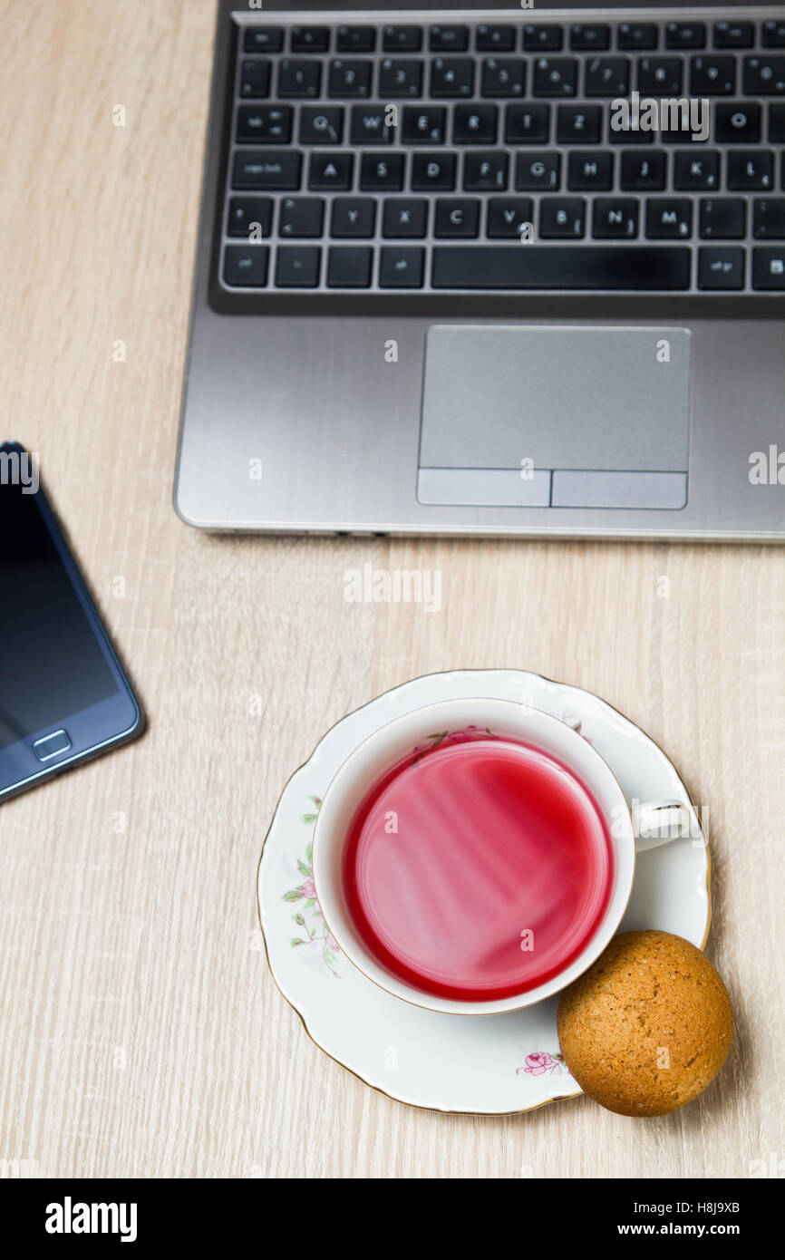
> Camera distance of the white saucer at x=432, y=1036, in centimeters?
Roughly 46.0cm
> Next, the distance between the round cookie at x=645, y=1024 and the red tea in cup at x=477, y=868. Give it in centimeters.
Roughly 7.1cm
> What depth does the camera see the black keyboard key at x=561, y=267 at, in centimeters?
Roughly 51.8cm
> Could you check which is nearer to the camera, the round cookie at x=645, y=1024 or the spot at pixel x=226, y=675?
The round cookie at x=645, y=1024
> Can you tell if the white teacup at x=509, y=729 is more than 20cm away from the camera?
Yes
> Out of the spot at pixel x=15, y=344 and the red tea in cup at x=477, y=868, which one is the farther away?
The spot at pixel x=15, y=344
